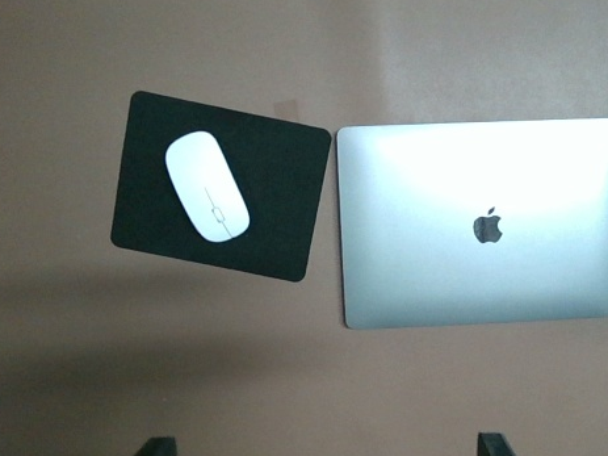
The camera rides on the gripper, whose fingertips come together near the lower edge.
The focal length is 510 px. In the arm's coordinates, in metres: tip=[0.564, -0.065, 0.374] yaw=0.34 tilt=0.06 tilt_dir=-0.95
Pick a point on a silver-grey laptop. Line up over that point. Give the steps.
Silver-grey laptop: pixel (483, 224)
Going straight down, the gripper lands at: (346, 260)
Error right in the picture ≈ 0.144 m
Error up in the picture ≈ 0.036 m
Picture right, in the arm's axes = (cos(yaw), sin(yaw)) = (cos(0.34), sin(0.34)) = (0.943, 0.333)
Picture up, in the arm's axes = (-sin(yaw), cos(yaw)) = (-0.333, 0.943)
Move = error right × picture right + error up × picture up = 0.144 × (0.943, 0.333) + 0.036 × (-0.333, 0.943) = (0.124, 0.082) m
Target = tip + move = (0.564, -0.065) + (0.124, 0.082) = (0.688, 0.017) m
Distance to move = √(0.124² + 0.082²) = 0.149 m
Already lined up (within 0.02 m)? 0.149 ≥ 0.02, so no
